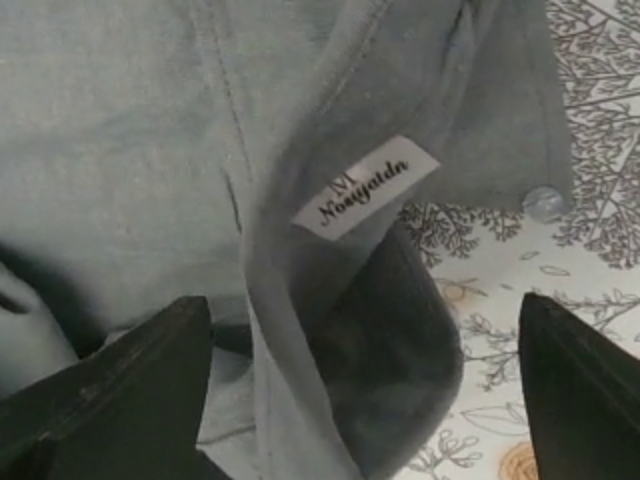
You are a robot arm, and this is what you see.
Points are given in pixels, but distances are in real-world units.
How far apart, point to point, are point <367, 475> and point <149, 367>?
Roughly 4.4 inches in a straight line.
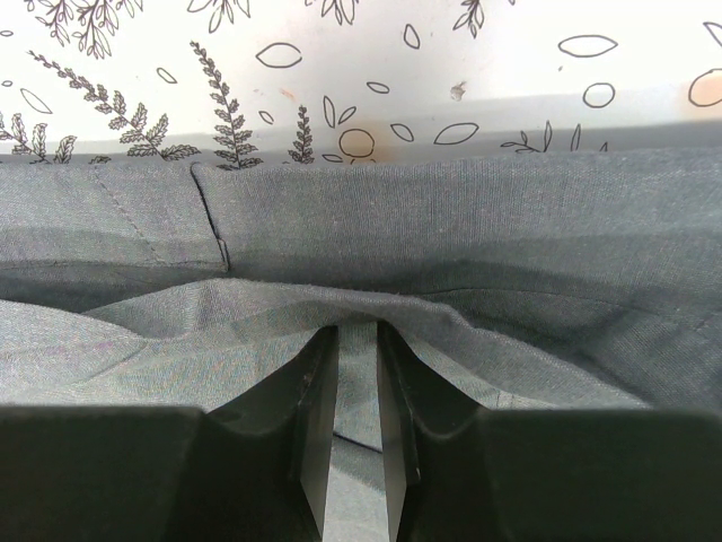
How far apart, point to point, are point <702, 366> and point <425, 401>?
Roughly 4.0 inches in a straight line.
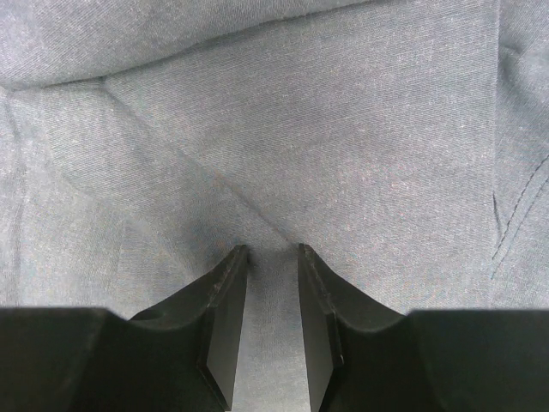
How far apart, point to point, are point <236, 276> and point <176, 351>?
Roughly 2.5 inches in a straight line.
